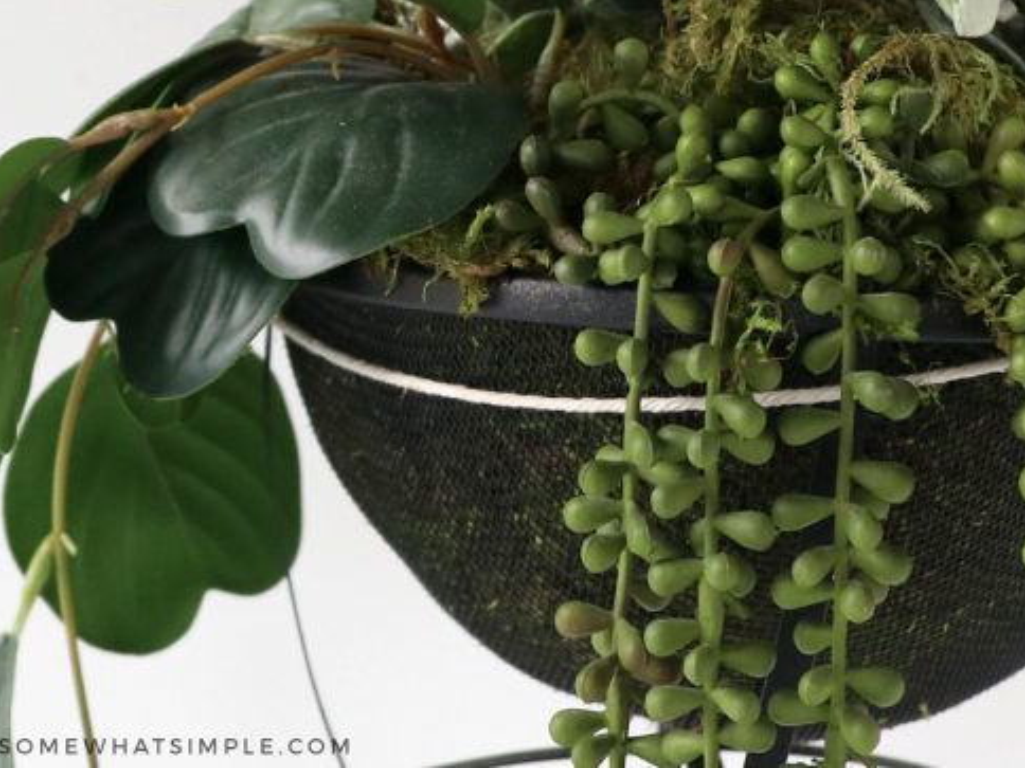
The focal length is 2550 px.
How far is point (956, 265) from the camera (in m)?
0.615
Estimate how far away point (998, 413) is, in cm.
65.0
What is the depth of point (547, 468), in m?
0.663
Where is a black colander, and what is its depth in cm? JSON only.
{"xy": [530, 455], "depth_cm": 66.3}
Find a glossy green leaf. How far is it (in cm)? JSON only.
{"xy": [333, 161], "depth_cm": 64.1}
